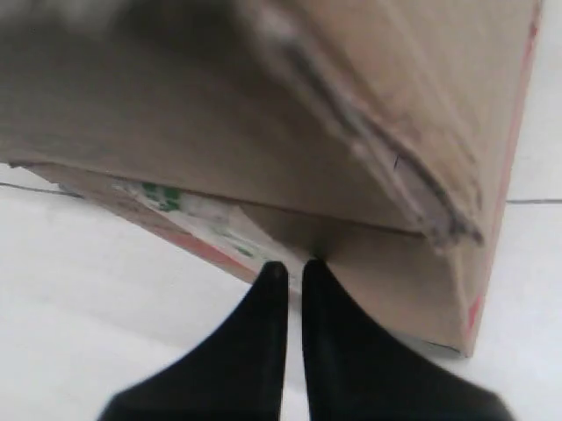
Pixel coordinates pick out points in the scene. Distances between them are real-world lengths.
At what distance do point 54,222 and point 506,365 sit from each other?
34.8 centimetres

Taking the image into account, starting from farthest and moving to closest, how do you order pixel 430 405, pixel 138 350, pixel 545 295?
pixel 138 350, pixel 545 295, pixel 430 405

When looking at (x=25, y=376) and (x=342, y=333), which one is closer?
(x=342, y=333)

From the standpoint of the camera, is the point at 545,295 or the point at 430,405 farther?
the point at 545,295

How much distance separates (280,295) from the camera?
0.10m

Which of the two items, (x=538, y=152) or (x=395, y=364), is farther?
(x=538, y=152)

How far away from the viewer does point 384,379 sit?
2.41 inches

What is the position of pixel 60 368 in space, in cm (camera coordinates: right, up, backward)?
(-15.5, -12.3, -30.9)

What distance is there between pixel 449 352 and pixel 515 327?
3.8cm

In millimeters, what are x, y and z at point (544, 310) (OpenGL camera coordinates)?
(142, -63, -235)

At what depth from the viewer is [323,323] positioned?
82mm

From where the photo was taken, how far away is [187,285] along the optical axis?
0.31 m

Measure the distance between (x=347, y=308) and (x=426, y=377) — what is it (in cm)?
2.7

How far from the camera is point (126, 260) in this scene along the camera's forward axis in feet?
1.09

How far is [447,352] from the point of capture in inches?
9.38

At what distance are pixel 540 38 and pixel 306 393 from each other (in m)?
0.28

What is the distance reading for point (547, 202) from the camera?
10.24 inches

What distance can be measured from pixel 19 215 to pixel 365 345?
15.69 inches

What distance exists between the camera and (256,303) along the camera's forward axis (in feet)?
0.30

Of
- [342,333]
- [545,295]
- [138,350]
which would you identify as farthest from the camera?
[138,350]

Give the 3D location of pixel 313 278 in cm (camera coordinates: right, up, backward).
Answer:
(0.8, -2.0, -10.3)

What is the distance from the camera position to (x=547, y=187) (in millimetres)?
261

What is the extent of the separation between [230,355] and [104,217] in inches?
12.55
